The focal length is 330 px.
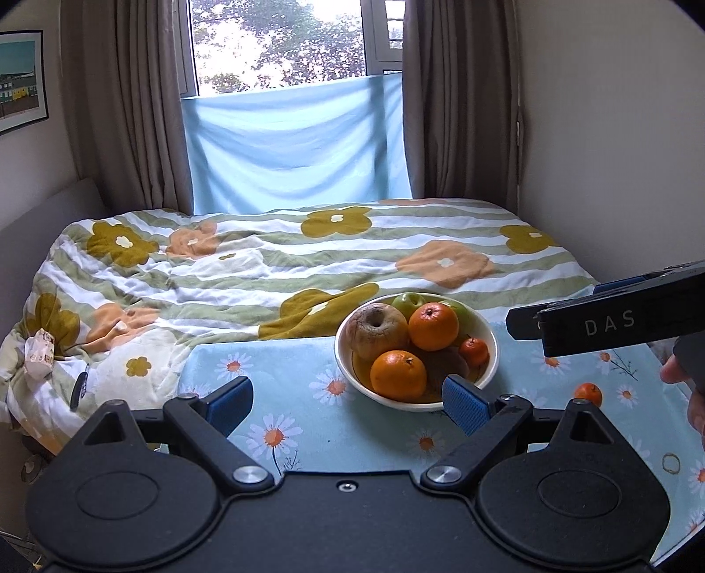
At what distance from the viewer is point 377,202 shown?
1.34m

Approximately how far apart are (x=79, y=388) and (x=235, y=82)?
1.47 metres

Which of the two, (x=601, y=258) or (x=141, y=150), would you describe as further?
(x=141, y=150)

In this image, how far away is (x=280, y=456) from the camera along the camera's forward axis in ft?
1.01

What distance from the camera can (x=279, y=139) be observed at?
143.2 centimetres

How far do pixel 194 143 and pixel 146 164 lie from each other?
275 mm

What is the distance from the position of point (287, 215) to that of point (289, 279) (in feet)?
1.43

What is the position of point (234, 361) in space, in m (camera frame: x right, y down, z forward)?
(-0.152, 0.076, 0.424)

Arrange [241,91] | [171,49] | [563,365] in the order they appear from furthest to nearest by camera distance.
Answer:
[241,91] → [171,49] → [563,365]

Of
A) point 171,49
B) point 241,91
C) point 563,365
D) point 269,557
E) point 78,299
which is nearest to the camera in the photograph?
point 269,557

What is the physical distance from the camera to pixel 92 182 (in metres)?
1.21

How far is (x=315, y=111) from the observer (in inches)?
53.86

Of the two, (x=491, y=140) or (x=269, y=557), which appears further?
(x=491, y=140)

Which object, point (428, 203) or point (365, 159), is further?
point (365, 159)

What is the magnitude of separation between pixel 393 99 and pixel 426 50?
1.056 feet

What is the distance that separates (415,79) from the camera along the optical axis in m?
1.15

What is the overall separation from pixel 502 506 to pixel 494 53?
1.65 meters

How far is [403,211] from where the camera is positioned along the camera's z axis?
1203 mm

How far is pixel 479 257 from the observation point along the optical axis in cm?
92.7

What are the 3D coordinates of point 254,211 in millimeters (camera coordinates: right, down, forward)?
(-476, -488, 1613)

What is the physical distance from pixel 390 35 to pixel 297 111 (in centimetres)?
60.9

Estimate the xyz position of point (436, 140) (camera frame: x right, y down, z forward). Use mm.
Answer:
(418, -767, 1349)

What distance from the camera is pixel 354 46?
4.001 ft
